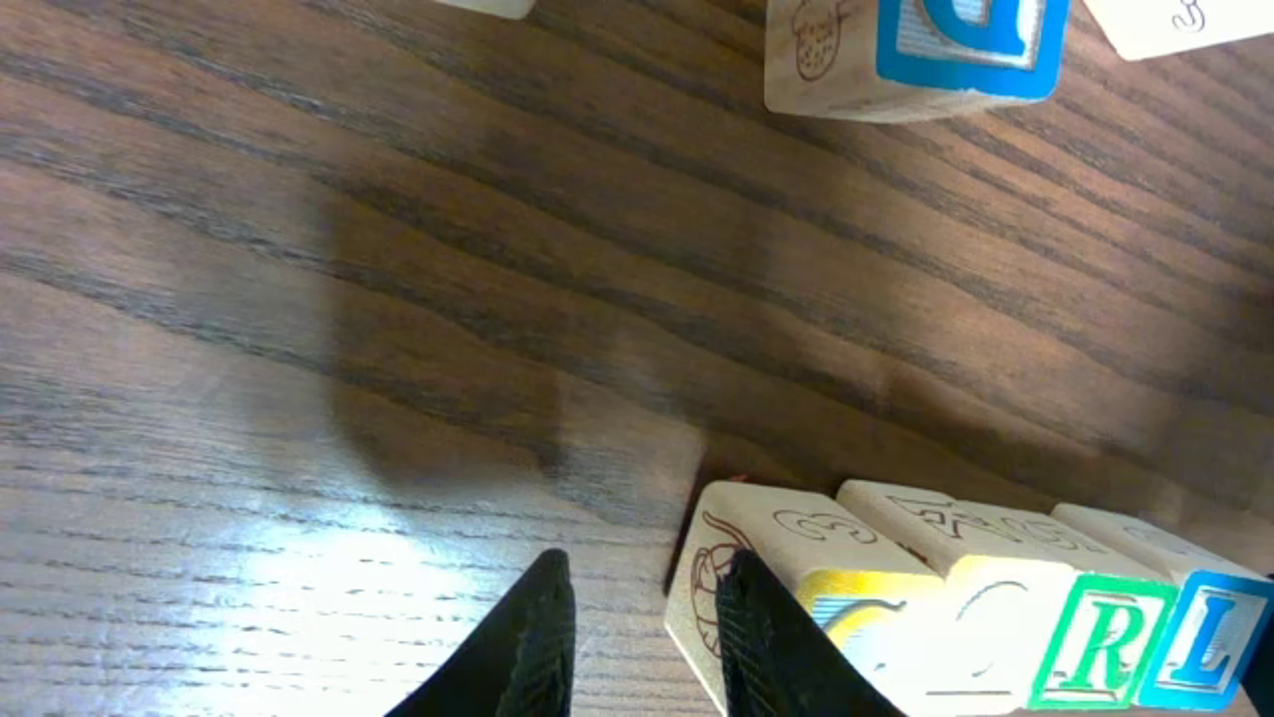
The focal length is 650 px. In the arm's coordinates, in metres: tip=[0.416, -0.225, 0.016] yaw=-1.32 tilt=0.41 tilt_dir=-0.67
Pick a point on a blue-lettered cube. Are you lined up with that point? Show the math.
Blue-lettered cube: pixel (872, 60)
Going straight down, the gripper lands at: (594, 520)
Error right in the image ≈ 0.028 m
Error up in the image ≈ 0.073 m
Image right, in the arm's axes = (cos(yaw), sin(yaw)) = (cos(-1.32), sin(-1.32)) = (0.248, -0.969)
Image up, in the arm's axes = (-sin(yaw), cos(yaw)) = (0.969, 0.248)
Move = error right × image right + error up × image up = 0.028 × (0.248, -0.969) + 0.073 × (0.969, 0.248) = (0.078, -0.009) m
Target = tip + move = (0.416, -0.225) + (0.078, -0.009) = (0.494, -0.234) m
Distance to move = √(0.078² + (-0.009)²) = 0.079 m
Lined up (within 0.02 m)? 0.079 ≥ 0.02, so no
